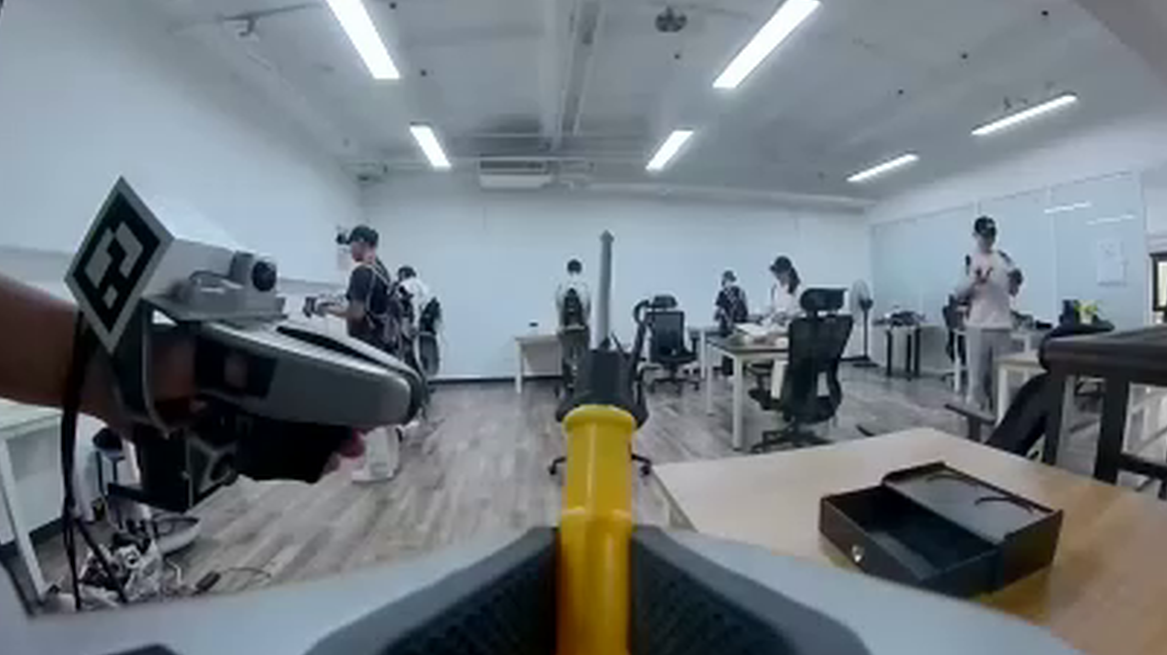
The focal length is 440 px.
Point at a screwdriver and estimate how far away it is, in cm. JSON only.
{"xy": [592, 627], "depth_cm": 9.6}
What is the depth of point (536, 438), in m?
3.56
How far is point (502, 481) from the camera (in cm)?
269.3
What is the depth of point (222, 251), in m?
0.20
